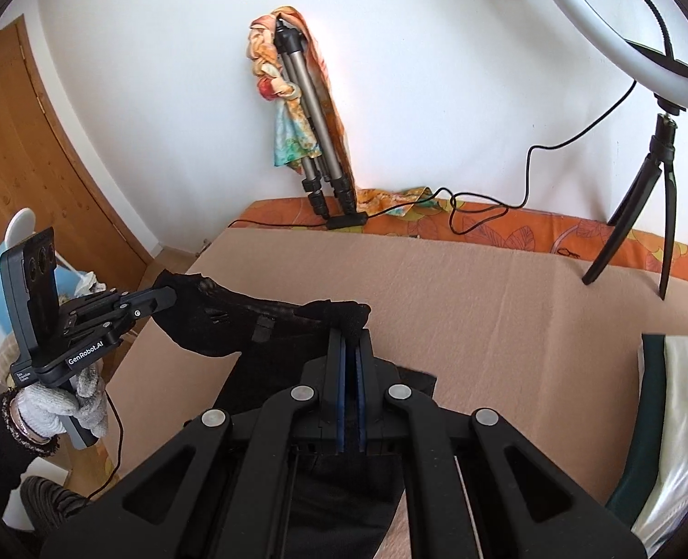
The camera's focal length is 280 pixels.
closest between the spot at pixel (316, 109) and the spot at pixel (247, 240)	the spot at pixel (316, 109)
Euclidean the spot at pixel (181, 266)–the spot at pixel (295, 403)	1482 mm
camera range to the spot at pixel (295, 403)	75 mm
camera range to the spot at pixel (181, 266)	1295 mm
